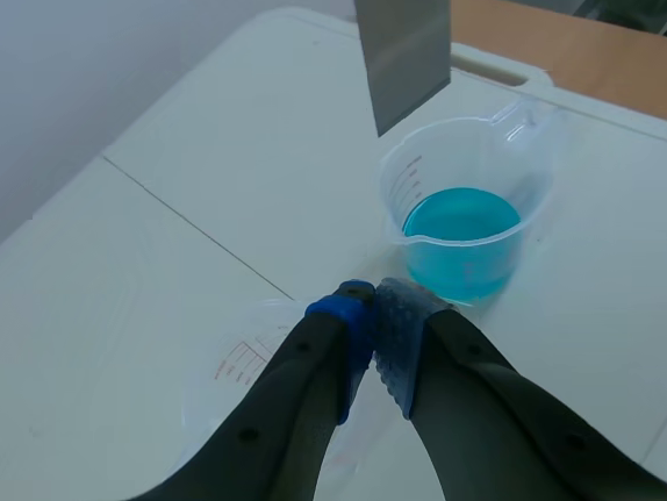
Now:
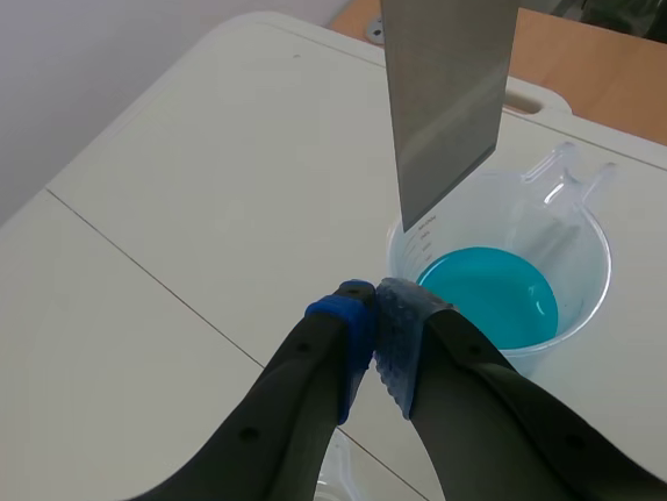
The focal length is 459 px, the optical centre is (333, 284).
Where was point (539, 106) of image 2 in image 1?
[523, 79]
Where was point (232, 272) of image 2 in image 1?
[258, 218]
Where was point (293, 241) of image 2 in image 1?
[309, 192]
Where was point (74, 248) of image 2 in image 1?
[125, 202]
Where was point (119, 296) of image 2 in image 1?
[162, 239]
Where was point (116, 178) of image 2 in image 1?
[161, 145]
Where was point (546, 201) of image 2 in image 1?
[511, 143]
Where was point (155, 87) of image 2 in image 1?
[194, 71]
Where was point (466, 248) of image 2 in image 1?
[451, 189]
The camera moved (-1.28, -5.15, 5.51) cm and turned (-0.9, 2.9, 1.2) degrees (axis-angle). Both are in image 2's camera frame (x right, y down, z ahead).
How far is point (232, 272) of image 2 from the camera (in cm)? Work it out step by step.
Match in image 1: (258, 218)
Lens distortion: small
Corrected for the turn = (258, 218) rotated by (0.9, -2.9, -1.2) degrees = (232, 212)
Disparity in y = 212 − 272 = -60 px
Pixels from centre = 212 − 284 = -72 px
Depth = (focal length × move down − pixels from centre × move ahead) ÷ disparity = (459 × (-5.15) − (-72) × 5.51) ÷ (-60) = (-2363.85 − (-396.72)) ÷ (-60) = -1967.13 ÷ (-60) = 32.8 cm
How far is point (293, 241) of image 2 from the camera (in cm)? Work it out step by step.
Match in image 1: (309, 192)
Lens distortion: small
Corrected for the turn = (309, 192) rotated by (0.9, -2.9, -1.2) degrees = (283, 185)
Disparity in y = 185 − 241 = -56 px
Pixels from centre = 185 − 284 = -99 px
Depth = (focal length × move down − pixels from centre × move ahead) ÷ disparity = (459 × (-5.15) − (-99) × 5.51) ÷ (-56) = (-2363.85 − (-545.49)) ÷ (-56) = -1818.36 ÷ (-56) = 32.5 cm
